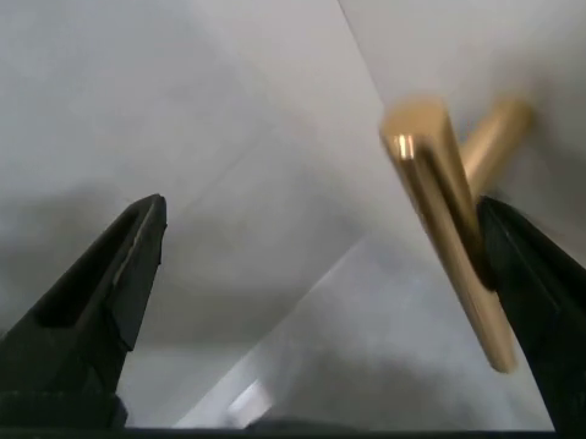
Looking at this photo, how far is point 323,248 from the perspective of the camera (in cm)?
84.2

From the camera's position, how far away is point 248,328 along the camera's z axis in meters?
0.86

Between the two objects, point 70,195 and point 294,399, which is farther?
point 294,399

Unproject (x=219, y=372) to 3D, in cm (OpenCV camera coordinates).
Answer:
(-16.5, 34.5, 90.6)

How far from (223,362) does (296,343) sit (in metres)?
0.17

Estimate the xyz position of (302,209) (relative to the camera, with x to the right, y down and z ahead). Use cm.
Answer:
(1.9, -1.9, 75.1)

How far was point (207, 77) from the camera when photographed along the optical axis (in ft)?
1.71

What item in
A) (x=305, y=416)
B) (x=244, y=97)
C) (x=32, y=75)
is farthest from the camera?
(x=305, y=416)

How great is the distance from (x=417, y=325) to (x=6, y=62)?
2.376 feet

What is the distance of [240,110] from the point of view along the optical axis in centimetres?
57.9

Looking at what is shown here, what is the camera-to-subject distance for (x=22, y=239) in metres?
0.53

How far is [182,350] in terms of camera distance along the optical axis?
80.8cm

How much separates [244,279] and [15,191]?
16.11 inches

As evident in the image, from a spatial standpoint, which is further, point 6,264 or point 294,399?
point 294,399

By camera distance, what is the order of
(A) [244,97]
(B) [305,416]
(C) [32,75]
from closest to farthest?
(C) [32,75]
(A) [244,97]
(B) [305,416]

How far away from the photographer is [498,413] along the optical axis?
62.1 centimetres

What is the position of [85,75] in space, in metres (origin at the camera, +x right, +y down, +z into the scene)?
(-0.233, -0.162, 0.447)

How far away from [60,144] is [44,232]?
0.441ft

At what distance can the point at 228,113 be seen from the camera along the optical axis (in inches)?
22.43

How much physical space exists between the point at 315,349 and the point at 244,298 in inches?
7.22

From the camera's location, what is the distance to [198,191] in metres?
0.62

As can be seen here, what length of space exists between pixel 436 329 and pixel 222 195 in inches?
17.80
